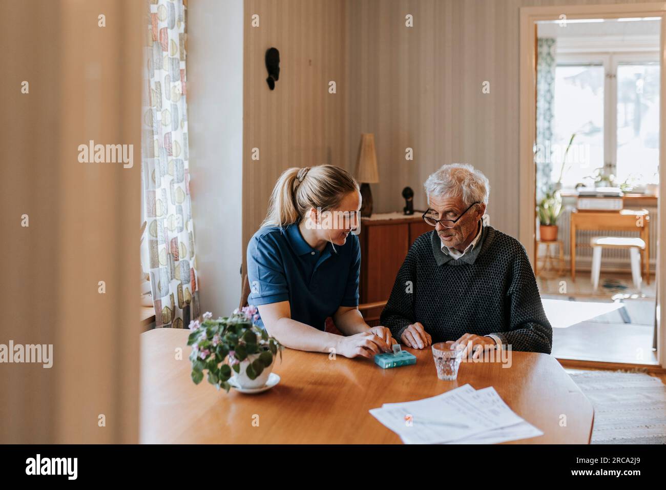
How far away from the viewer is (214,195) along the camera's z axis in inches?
112

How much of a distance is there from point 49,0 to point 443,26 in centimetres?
415

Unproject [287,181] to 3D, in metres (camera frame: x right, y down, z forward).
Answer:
(-0.15, -0.21, 2.04)

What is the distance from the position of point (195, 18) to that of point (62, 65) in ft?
8.19

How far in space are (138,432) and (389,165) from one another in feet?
13.4

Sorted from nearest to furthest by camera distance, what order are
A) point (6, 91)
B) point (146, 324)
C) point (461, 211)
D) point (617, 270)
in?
point (6, 91) < point (461, 211) < point (146, 324) < point (617, 270)

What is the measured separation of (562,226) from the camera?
25.5 ft

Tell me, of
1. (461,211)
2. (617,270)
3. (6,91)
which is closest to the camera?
(6,91)

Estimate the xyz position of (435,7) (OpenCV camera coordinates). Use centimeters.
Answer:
(73, -168, 430)

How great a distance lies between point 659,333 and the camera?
407 cm

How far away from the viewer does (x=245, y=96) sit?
2807 mm

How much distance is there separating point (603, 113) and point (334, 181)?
22.3ft

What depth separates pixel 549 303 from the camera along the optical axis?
20.0 ft

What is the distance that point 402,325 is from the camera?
204 cm

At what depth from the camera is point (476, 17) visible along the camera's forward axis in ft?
13.9

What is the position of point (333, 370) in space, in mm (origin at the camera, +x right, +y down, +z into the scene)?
(1, 329, 1588)

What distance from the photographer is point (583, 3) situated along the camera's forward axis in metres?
4.08

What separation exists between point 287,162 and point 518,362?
2.04 metres

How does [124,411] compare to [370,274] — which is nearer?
[124,411]

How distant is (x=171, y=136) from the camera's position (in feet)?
8.61

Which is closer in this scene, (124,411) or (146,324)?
(124,411)

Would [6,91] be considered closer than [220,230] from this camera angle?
Yes

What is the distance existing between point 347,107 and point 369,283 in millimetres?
1426
